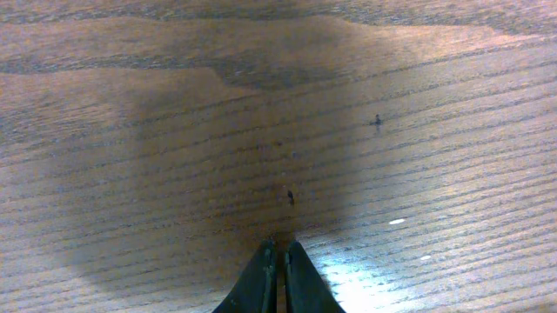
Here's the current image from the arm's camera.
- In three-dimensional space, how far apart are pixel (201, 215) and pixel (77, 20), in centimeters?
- distance from pixel (201, 215) to pixel (77, 20) is roughly 7.1 cm
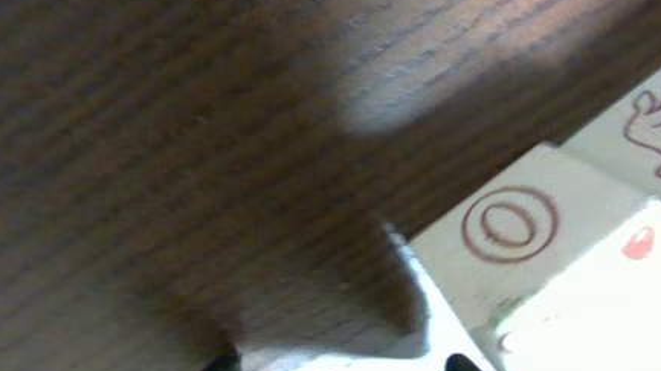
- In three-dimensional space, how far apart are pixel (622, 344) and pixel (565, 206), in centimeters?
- distance from pixel (622, 344) to pixel (565, 206) is roughly 1.9 cm
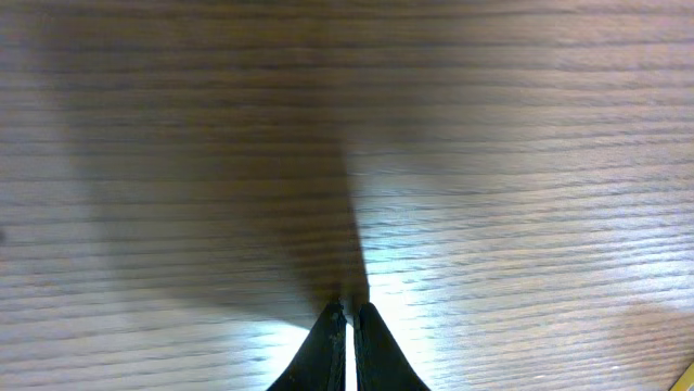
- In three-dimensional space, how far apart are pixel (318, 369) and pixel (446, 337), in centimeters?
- distance from pixel (318, 369) to pixel (446, 337) is roughly 6.0 cm
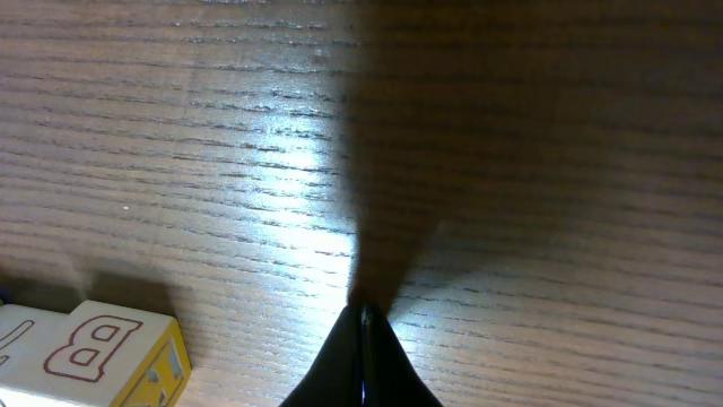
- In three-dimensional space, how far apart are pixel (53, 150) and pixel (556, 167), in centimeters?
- distance from pixel (53, 150) to pixel (556, 167) is roughly 10.9 cm
